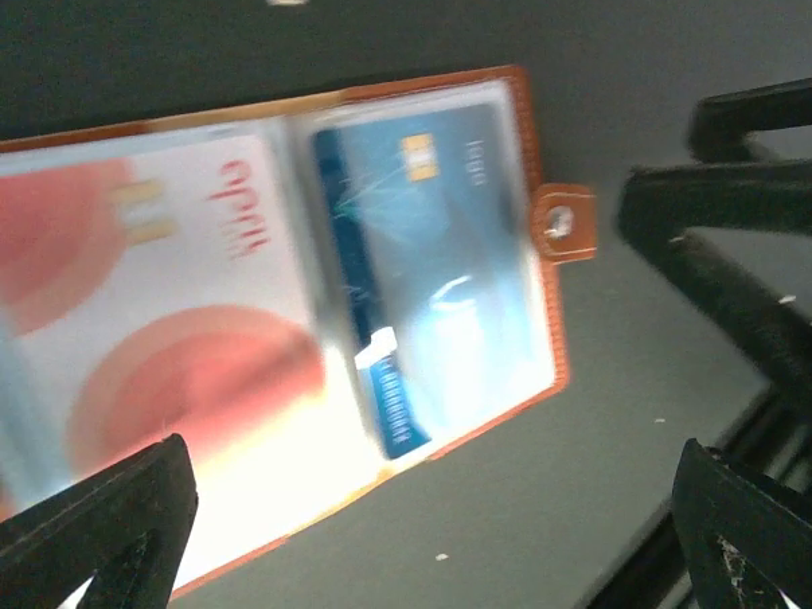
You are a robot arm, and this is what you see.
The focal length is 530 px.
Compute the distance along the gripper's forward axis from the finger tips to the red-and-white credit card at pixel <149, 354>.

roughly 0.017 metres

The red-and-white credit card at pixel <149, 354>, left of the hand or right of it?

left

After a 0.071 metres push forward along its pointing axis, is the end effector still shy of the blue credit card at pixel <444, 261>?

no

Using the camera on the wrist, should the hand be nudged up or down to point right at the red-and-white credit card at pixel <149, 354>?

up

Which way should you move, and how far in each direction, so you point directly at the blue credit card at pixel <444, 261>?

0.002 metres to the right, 0.018 metres up

